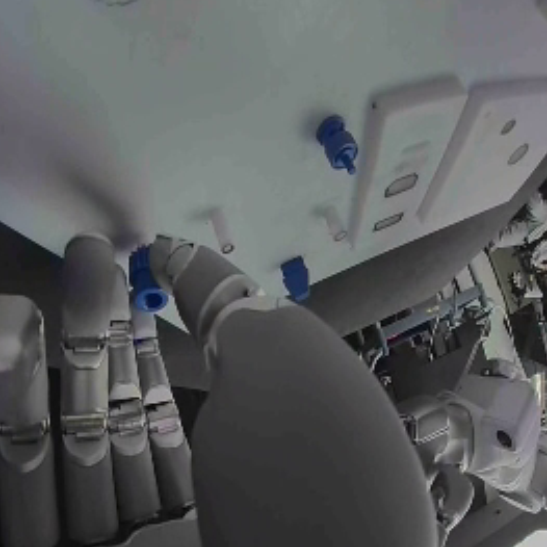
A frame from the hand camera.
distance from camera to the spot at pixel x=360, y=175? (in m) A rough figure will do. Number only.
0.16
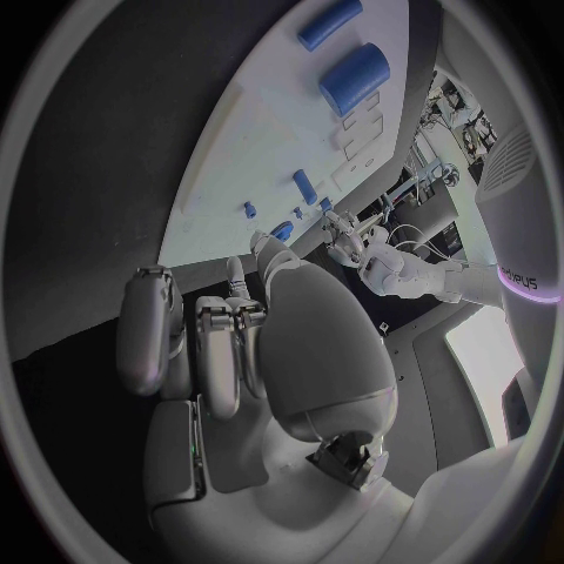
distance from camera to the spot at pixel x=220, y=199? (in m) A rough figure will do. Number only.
0.15
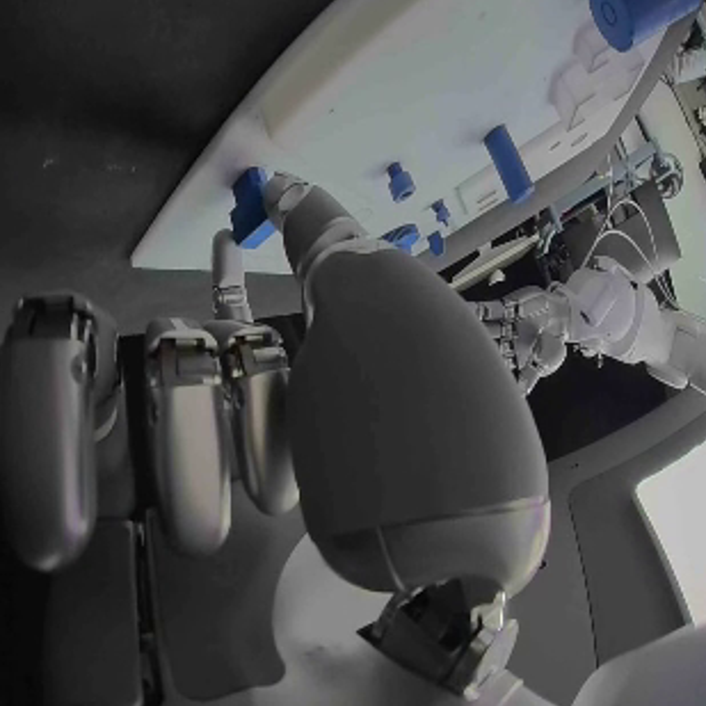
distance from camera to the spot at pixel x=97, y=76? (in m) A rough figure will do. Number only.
0.05
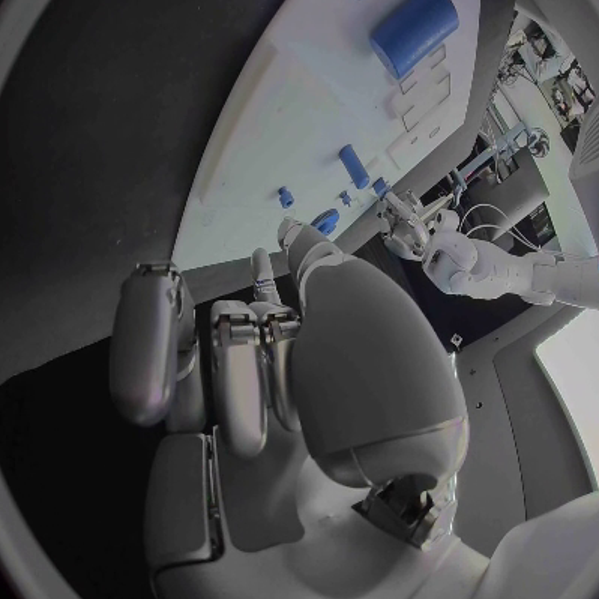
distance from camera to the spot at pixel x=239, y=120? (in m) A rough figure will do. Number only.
0.10
